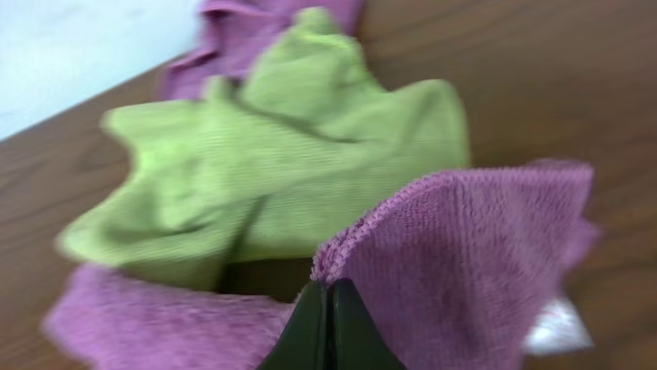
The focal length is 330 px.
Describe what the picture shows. Crumpled green and purple cloths lie on a brown surface, with a dark gripper tip at the bottom edge of the view.
i need the depth for the spot at pixel [555, 328]
No need to be exact. Write numbers in words. One hundred thirty-three millimetres
Which is farther from the spot the photo was taken from, the spot at pixel [156, 53] or the spot at pixel [627, 193]? The spot at pixel [156, 53]
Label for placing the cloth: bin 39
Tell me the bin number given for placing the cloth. The cloth should go in bin 39.
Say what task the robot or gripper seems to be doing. It seems to be picking up or handling pieces of cloth on a surface.
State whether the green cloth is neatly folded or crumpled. The green cloth is crumpled.
